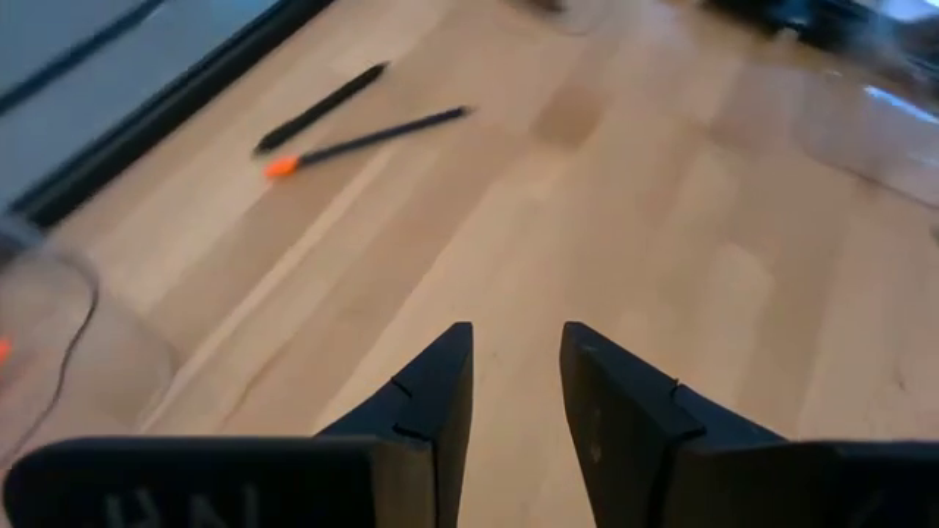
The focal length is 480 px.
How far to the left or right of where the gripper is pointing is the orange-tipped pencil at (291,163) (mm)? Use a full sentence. Measured left/right from the fingertips, the orange-tipped pencil at (291,163) sits 157 mm to the left.
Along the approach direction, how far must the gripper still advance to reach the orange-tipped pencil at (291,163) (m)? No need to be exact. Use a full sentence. Looking down the gripper's axis, the fingertips are behind the orange-tipped pencil at (291,163) by 0.29 m.
